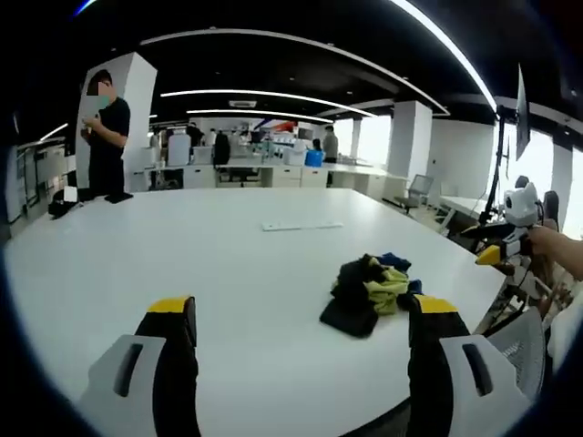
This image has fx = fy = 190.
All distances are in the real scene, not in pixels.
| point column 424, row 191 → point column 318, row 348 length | 137.4 in. |
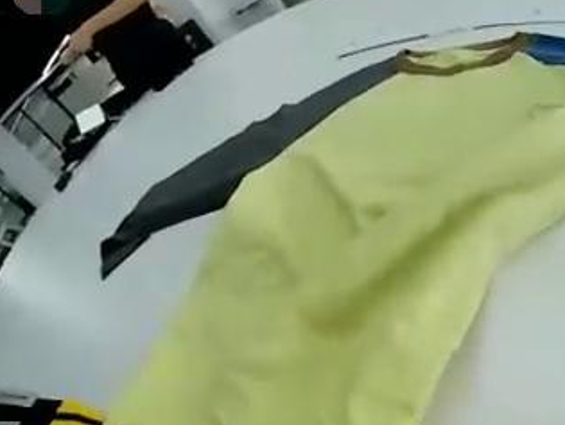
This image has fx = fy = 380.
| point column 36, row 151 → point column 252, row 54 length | 218.9 in. |
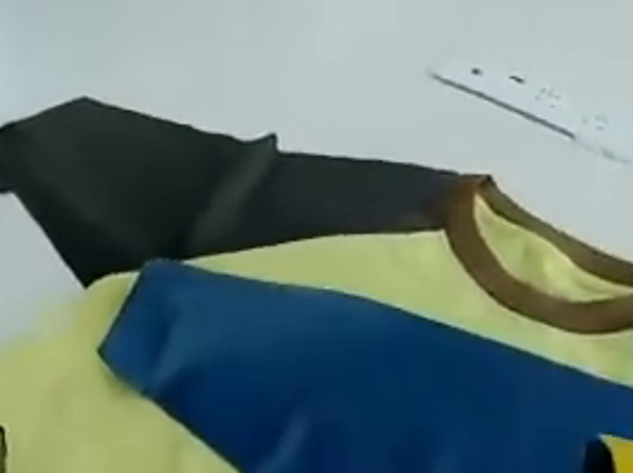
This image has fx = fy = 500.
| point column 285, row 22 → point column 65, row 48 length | 9.8 in. |
